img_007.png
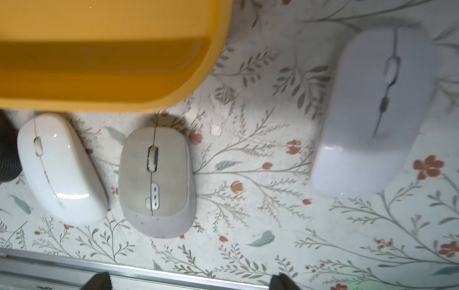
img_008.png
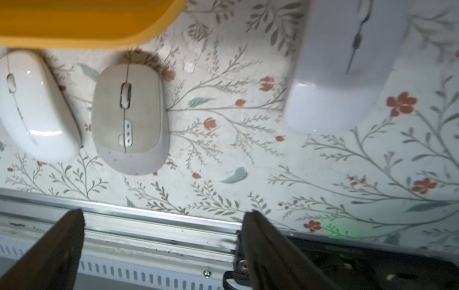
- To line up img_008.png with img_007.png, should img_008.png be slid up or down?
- Down.
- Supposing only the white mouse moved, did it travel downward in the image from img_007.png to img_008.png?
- No.
